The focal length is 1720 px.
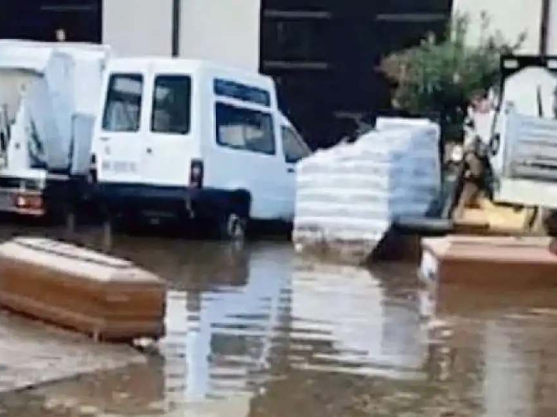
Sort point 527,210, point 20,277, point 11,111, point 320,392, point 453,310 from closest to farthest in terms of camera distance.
point 320,392, point 20,277, point 453,310, point 527,210, point 11,111

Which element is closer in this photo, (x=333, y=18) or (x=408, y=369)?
(x=408, y=369)

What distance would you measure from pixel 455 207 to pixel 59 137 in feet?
17.6

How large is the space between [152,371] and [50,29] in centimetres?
1886

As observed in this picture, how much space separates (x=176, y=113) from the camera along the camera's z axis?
20.8 m

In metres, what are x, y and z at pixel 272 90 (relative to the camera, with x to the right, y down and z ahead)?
(-0.08, -1.53, 22.20)

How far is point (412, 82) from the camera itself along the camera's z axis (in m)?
23.1

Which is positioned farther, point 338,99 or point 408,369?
point 338,99

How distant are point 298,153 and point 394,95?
9.19 ft

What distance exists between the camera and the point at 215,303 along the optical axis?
1434 centimetres

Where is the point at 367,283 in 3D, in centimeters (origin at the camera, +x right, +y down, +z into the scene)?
(87, 73, 1690)

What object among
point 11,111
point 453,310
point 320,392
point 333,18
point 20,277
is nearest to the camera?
point 320,392

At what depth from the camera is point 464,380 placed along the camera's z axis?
1097cm

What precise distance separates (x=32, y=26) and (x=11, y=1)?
0.64 metres

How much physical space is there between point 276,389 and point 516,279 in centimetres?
639

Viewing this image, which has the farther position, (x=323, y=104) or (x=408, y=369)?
(x=323, y=104)

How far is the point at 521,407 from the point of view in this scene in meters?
10.1

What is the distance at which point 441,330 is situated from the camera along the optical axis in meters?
13.4

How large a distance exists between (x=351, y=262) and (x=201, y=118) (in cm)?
285

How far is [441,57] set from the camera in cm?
2286

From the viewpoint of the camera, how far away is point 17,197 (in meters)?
21.5

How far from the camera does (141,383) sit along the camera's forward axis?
33.4 ft

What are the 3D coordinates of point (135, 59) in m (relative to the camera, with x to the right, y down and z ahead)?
(-1.76, -1.83, 21.22)
